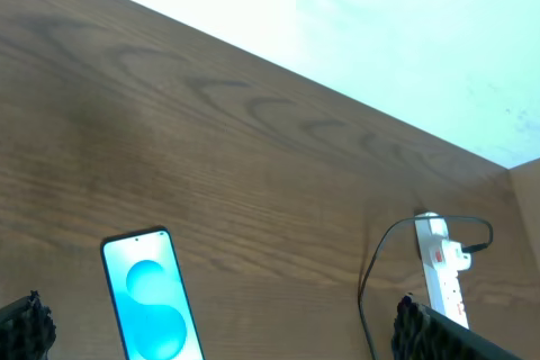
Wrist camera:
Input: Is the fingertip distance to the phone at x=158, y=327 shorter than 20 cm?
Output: Nope
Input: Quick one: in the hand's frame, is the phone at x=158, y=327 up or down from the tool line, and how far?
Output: Down 21.0 cm
